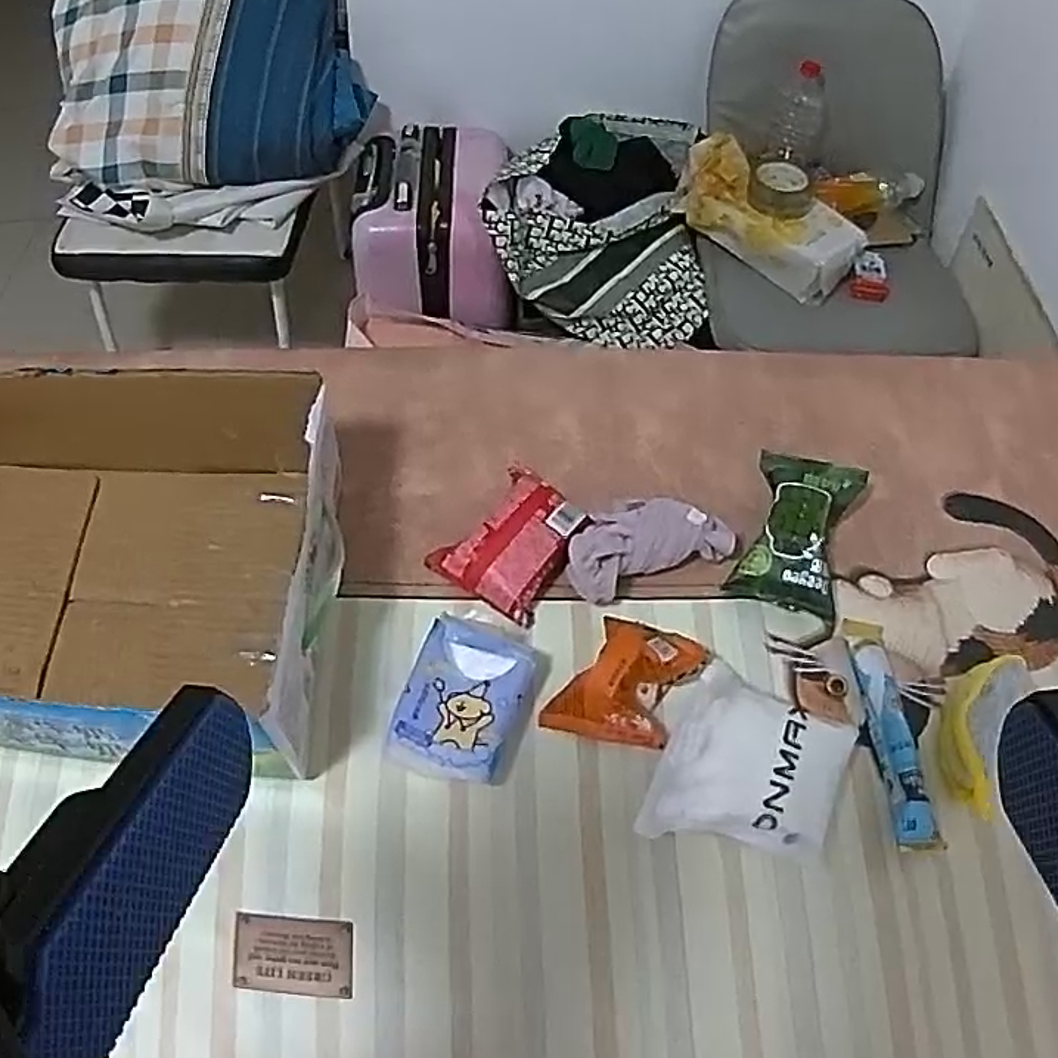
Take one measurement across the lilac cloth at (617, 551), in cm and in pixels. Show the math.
Real size: about 10.6 cm
Endpoints: (564, 571), (712, 516)
Size in pixels = sqrt((712 - 564)^2 + (571 - 516)^2) = 158 px
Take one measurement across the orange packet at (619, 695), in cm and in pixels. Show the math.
Real size: about 7.8 cm
Endpoints: (594, 742), (657, 628)
Size in pixels = sqrt((657 - 594)^2 + (742 - 628)^2) = 130 px
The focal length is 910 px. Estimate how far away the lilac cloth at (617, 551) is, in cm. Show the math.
Distance = focal length * real size / size in pixels = 910 * 10.6 / 158 = 61.1 cm
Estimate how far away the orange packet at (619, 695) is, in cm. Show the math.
Distance = focal length * real size / size in pixels = 910 * 7.8 / 130 = 54.6 cm
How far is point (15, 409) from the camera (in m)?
0.55
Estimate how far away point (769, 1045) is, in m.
0.41
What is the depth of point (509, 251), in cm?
120.6
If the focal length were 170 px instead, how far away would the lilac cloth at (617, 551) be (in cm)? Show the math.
Distance = focal length * real size / size in pixels = 170 * 10.6 / 158 = 11.4 cm
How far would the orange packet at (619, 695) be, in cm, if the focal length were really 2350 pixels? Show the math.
Distance = focal length * real size / size in pixels = 2350 * 7.8 / 130 = 141.0 cm
